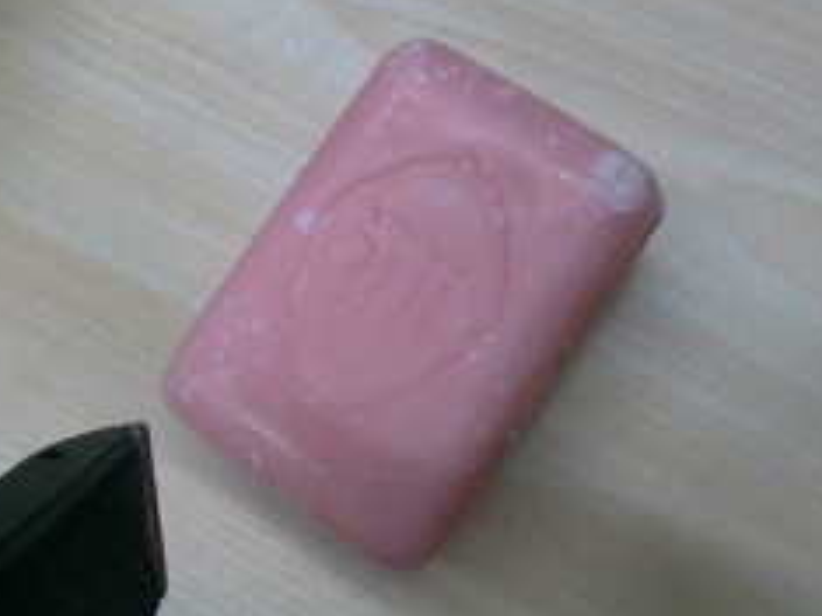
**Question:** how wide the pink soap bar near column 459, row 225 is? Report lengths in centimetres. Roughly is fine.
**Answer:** 5

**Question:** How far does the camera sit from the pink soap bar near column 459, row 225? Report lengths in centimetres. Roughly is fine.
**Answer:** 11

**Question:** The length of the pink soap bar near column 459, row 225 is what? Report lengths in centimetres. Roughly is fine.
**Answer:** 7

